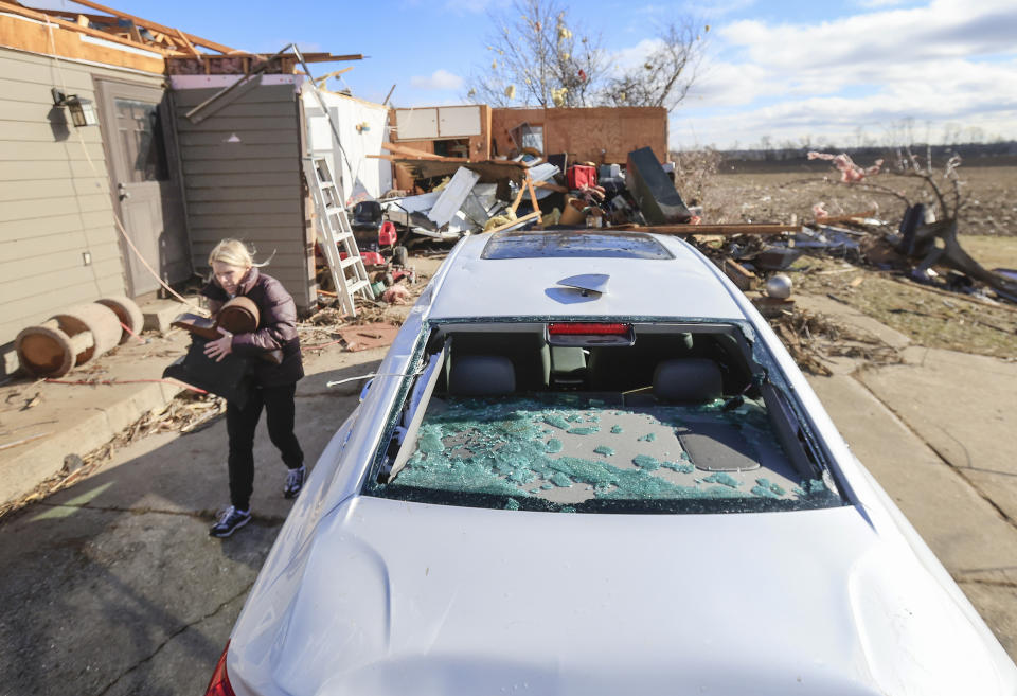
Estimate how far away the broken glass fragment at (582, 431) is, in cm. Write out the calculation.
Endpoints: (566, 430), (599, 430)
Physical span ≈ 11.6 cm
Span in pixels = 599 − 566 = 33 px
Focal length ≈ 600 px
Depth = focal length × physical span ÷ span in pixels = 600 × 11.6 ÷ 33 = 210.9 cm
